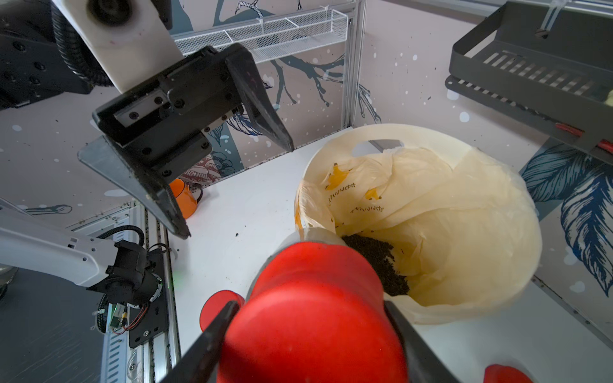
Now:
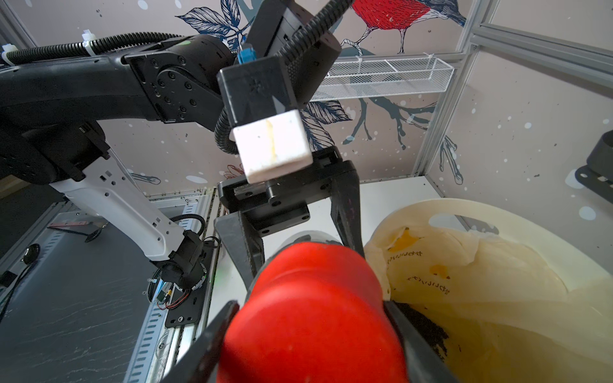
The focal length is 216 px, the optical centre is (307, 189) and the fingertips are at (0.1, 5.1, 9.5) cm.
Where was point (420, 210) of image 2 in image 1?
[341, 145]
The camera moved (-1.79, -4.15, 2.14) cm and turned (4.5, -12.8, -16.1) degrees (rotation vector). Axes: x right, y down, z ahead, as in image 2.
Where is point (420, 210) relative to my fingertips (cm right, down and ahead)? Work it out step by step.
Same point in image 1: (341, 145)
Lens distortion: small, but non-square pixels can throw off triangulation
Estimated depth ~ 30.6 cm
Right of the camera = (x - centre x) * depth / focal length = (420 - 307) * 30.6 / 216 = 16.0 cm
Down from the camera = (y - centre y) * depth / focal length = (210 - 189) * 30.6 / 216 = 3.0 cm
From the fingertips = (right, down, depth) - fingertips = (16.0, 3.0, 30.6) - (0.1, 5.1, 9.5) = (15.9, -2.1, 21.1) cm
Between the fingers? no
